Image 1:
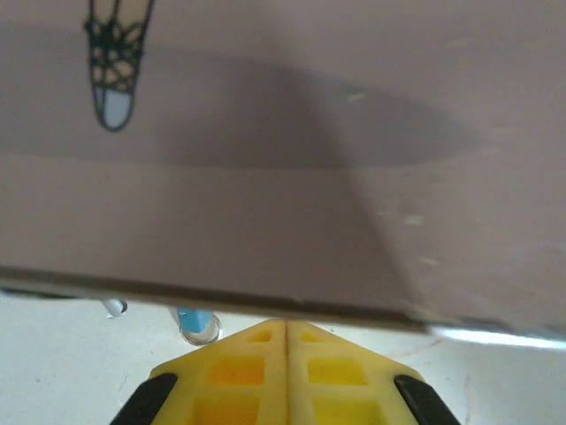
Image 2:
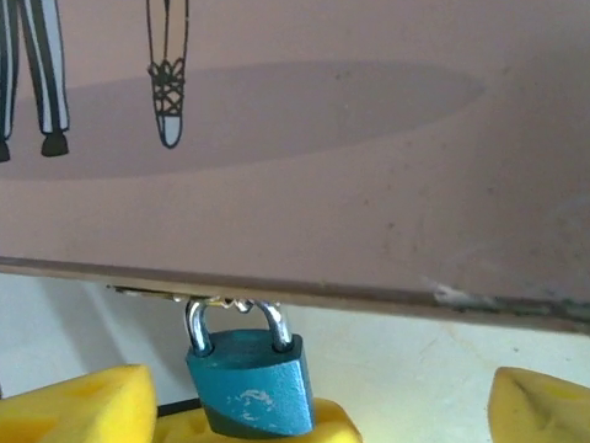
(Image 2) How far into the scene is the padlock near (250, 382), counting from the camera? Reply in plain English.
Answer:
From the lens, the padlock near (250, 382) is about 10.3 centimeters away.
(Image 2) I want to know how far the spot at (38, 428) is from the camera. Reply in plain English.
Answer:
The camera is separated from the spot at (38, 428) by 7.1 centimeters.
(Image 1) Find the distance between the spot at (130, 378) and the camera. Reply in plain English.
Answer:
The spot at (130, 378) has a depth from the camera of 13.2 centimeters.
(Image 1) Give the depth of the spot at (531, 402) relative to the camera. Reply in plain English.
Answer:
The spot at (531, 402) lies at roughly 13.0 centimeters from the camera.
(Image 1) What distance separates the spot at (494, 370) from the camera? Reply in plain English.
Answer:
The depth of the spot at (494, 370) is 12.8 centimeters.
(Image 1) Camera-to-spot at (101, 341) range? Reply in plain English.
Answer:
Judging by eye, the spot at (101, 341) is 13.0 centimeters from the camera.
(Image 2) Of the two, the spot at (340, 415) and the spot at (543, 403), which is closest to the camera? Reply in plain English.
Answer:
Weighing the spot at (340, 415) against the spot at (543, 403) for camera distance, the nearer is the spot at (543, 403).
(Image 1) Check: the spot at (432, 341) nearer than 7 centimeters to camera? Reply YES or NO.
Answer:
NO
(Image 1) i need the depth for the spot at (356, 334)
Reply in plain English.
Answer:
The camera sees the spot at (356, 334) at a depth of 12.7 centimeters.
